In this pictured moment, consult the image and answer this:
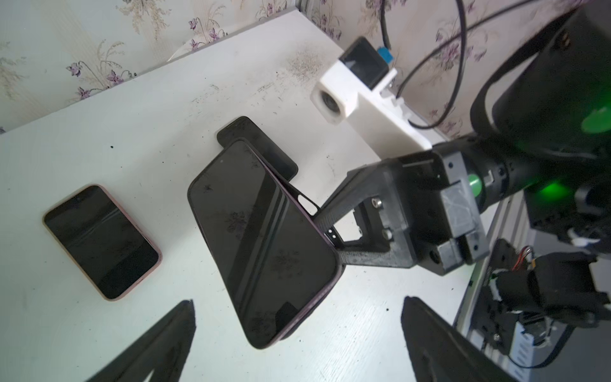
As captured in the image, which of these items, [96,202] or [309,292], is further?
[96,202]

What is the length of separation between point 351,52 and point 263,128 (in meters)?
0.306

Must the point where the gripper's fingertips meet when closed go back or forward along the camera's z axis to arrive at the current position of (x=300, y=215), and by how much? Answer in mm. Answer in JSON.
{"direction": "forward", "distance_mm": 49}

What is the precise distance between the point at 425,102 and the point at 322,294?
66.2 cm

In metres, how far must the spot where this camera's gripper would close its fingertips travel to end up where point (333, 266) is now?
0.036

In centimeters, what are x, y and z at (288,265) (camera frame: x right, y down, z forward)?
(-0.8, 4.4, 13.3)

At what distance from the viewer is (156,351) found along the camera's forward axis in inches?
2.73

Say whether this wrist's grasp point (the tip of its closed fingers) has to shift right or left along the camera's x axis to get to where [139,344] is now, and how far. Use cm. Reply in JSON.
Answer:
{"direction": "left", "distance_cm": 5.1}

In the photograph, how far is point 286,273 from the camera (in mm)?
132

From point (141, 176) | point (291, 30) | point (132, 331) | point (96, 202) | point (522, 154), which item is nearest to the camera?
point (522, 154)

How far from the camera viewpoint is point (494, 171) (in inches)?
5.65

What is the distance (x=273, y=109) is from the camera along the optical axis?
1.487ft

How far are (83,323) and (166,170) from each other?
21.0 centimetres

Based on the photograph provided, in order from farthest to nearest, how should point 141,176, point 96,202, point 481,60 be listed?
1. point 481,60
2. point 141,176
3. point 96,202

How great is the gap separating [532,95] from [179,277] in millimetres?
392

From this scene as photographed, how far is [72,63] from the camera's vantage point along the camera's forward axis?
0.355 meters

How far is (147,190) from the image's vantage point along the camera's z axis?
1.103ft

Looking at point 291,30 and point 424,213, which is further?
point 291,30

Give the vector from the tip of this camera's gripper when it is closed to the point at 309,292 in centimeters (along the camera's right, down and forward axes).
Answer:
(0.6, 0.5, 2.9)

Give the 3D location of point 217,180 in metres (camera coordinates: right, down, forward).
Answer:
(-0.073, -0.007, 0.187)

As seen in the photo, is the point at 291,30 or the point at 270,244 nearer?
the point at 270,244

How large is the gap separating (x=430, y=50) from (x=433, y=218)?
1.904ft

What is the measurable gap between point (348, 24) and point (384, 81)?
0.611m

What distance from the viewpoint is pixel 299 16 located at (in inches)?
23.62

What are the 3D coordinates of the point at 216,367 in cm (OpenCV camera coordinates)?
(-10.8, 21.4, 27.4)

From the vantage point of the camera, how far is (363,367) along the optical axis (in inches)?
12.32

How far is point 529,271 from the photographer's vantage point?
14.10 inches
